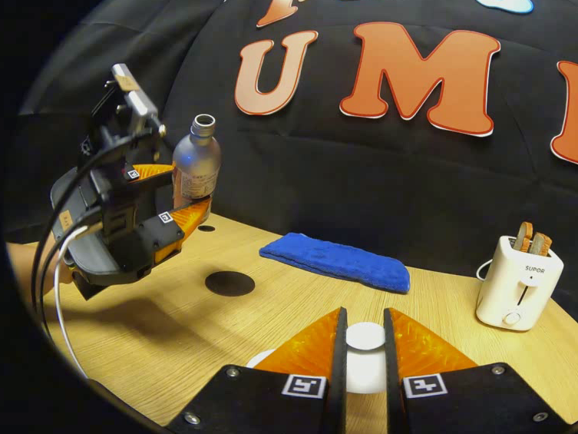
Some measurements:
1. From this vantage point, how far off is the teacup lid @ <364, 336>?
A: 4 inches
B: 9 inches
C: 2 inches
A
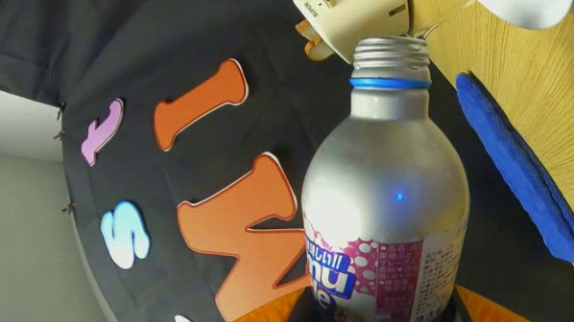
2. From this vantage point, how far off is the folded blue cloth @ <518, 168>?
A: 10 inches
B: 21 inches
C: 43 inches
A
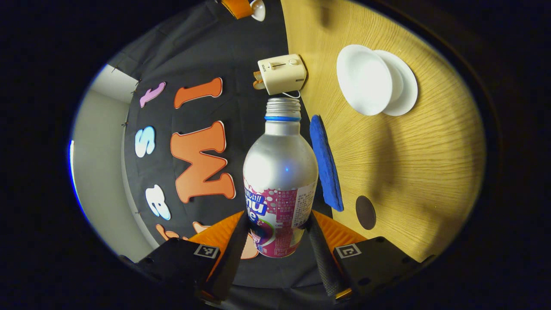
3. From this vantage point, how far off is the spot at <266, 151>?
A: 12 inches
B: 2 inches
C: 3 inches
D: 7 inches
C
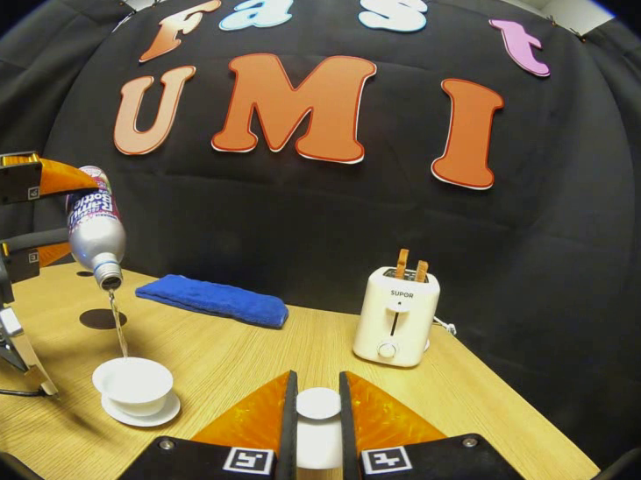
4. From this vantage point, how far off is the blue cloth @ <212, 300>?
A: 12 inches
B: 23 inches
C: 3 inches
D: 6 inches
B
